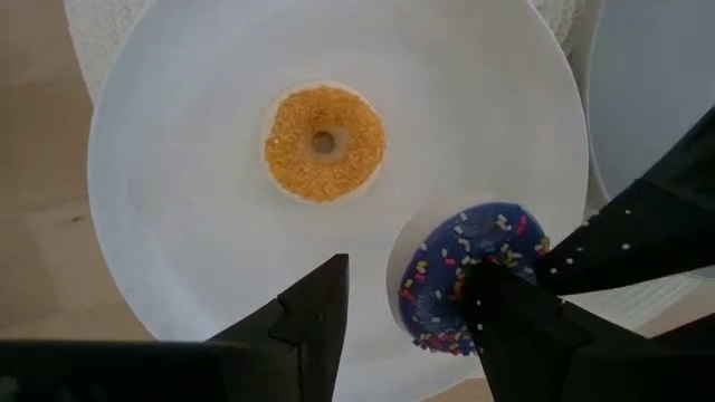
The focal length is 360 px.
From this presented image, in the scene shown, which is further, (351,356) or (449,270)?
(351,356)

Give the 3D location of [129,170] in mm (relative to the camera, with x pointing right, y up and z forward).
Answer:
(-85, 12, 132)

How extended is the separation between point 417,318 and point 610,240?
0.053 m

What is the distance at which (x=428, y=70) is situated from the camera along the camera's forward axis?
15.7 cm

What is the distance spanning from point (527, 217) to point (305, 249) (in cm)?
9.8

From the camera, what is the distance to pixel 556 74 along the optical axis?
153mm

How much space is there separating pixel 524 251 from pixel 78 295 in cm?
18.1

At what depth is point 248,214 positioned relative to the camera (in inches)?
6.06

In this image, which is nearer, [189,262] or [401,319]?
[401,319]

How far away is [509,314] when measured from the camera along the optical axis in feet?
0.239

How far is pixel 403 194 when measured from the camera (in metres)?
0.166

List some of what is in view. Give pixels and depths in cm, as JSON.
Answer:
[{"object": "purple donut", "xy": [486, 241], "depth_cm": 9.4}, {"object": "orange donut", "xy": [324, 142], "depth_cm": 13.5}, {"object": "grey plate", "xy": [660, 91], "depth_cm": 17.7}, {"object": "white plate", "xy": [191, 223], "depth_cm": 14.7}]

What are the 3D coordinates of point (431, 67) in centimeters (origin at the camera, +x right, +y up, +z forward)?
(3.1, 5.9, 15.6)

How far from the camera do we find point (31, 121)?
140mm

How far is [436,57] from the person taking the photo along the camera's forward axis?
155 millimetres

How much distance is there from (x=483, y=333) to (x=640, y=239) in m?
0.044

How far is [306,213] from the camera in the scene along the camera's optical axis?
159 millimetres

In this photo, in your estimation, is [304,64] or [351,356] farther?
[351,356]
